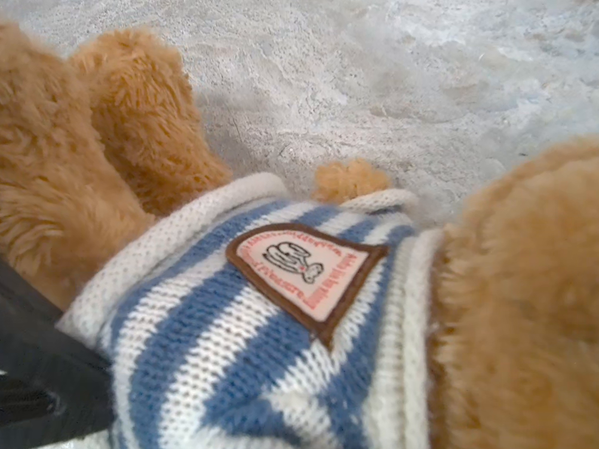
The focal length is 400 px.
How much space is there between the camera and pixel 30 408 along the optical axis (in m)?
0.082

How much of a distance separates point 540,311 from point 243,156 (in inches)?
6.78

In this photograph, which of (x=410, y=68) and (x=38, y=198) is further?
(x=410, y=68)

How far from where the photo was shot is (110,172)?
13.2 cm

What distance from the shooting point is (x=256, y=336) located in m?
0.084

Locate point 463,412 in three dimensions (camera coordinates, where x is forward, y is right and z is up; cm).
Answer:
(9.1, 3.4, -3.8)

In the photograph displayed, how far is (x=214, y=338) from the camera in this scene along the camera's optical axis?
0.083 m

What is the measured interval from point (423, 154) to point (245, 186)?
0.128 m

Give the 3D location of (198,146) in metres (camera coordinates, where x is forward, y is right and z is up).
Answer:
(0.174, -0.046, 0.031)

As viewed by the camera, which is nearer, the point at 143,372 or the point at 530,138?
the point at 143,372

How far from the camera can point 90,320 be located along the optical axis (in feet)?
0.291

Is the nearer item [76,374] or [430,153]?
[76,374]

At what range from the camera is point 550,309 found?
0.091 m

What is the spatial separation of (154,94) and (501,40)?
197 millimetres

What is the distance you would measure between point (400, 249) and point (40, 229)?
0.326ft

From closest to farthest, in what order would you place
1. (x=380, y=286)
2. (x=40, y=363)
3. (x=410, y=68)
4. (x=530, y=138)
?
(x=40, y=363) → (x=380, y=286) → (x=530, y=138) → (x=410, y=68)

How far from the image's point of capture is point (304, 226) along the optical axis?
0.114 meters

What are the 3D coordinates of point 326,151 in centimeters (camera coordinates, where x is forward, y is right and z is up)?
(23.2, 1.3, 3.7)

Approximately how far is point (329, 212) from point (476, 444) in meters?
0.065

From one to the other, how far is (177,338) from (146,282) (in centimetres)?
1.9

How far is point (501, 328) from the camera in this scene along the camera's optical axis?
0.094 meters

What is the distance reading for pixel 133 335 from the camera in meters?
0.085

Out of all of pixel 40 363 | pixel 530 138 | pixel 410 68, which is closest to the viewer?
pixel 40 363
